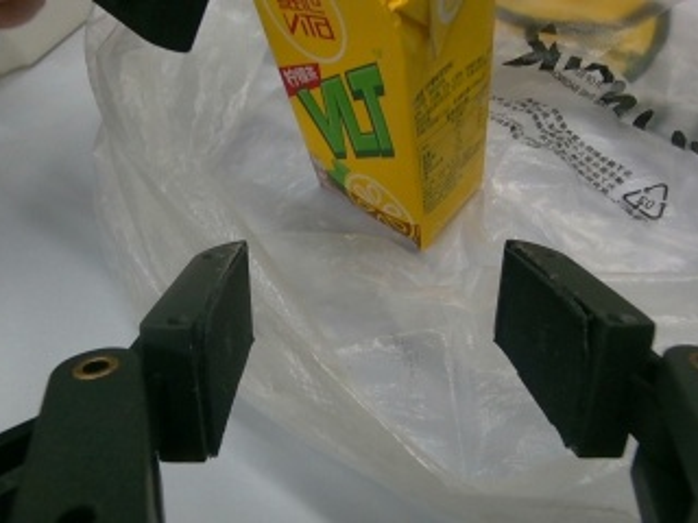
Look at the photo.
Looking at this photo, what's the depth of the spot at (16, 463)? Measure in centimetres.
6.2 cm

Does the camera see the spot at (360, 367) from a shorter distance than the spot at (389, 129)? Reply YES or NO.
NO

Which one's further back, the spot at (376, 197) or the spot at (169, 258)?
the spot at (169, 258)

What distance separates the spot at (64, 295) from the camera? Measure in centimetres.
22.2 cm

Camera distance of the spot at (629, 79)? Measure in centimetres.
20.8 cm

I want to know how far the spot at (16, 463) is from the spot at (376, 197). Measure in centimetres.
14.8 cm

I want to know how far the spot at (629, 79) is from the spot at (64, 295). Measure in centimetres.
27.6 cm

